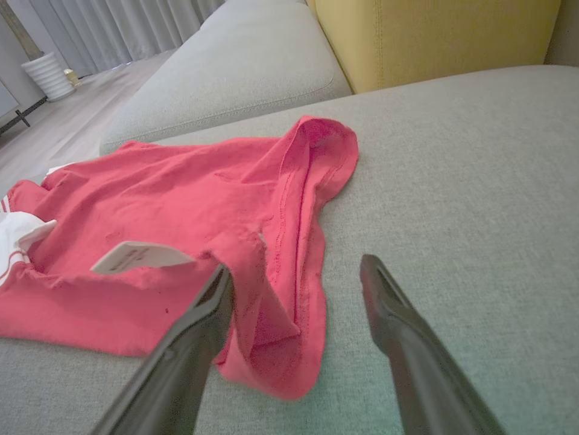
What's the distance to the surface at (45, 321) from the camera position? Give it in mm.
It's about 212 millimetres away.
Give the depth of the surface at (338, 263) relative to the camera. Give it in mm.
The surface at (338, 263) sits about 199 millimetres away.
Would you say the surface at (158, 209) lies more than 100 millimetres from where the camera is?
yes
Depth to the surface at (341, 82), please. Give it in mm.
618 millimetres.
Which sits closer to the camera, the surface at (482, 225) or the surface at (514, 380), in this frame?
Closer: the surface at (514, 380)
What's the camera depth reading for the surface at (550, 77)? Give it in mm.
It's about 347 millimetres away.
